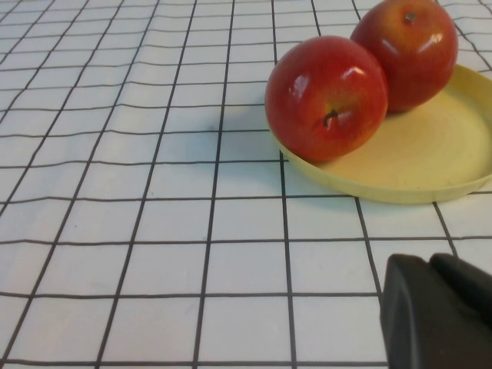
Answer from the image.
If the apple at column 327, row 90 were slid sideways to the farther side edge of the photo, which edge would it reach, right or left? left
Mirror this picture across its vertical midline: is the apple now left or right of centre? left
